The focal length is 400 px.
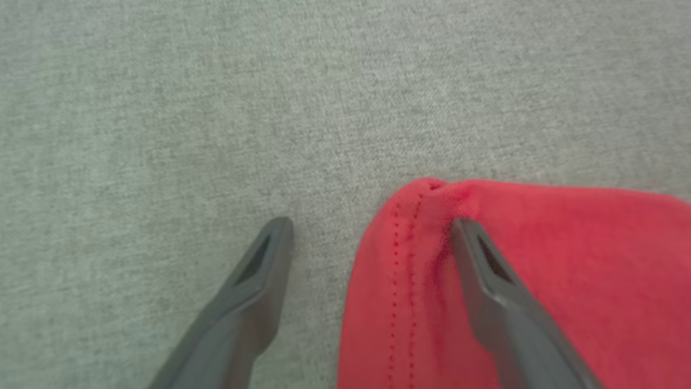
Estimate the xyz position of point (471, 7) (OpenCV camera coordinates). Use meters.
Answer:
(0.043, -0.064, 0.136)

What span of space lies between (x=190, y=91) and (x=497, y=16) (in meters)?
0.103

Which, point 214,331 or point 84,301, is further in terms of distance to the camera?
point 84,301

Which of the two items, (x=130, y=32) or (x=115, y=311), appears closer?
(x=115, y=311)

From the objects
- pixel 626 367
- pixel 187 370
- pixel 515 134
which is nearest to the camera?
pixel 187 370

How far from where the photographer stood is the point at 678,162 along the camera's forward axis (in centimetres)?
12.0

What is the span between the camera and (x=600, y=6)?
14.2 centimetres

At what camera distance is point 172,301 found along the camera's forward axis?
0.312 feet

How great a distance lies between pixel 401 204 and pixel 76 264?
82 millimetres

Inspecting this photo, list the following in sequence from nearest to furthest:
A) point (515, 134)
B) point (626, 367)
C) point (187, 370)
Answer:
point (187, 370) < point (626, 367) < point (515, 134)

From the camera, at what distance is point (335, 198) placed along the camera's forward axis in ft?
0.350

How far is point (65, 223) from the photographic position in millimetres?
100

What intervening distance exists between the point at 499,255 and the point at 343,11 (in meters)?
0.091

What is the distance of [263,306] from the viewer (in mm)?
83

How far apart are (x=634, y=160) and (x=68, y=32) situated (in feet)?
0.579

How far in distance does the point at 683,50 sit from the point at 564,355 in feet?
0.450

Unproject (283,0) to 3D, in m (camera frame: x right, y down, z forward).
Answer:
(-0.019, -0.062, 0.131)

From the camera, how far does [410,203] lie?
0.105 meters

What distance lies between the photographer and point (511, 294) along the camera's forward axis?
77mm

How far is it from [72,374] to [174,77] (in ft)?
0.266

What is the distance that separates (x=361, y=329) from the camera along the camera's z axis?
9.5 centimetres

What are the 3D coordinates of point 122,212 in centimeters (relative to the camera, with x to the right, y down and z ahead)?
(-5.7, 0.5, 10.2)
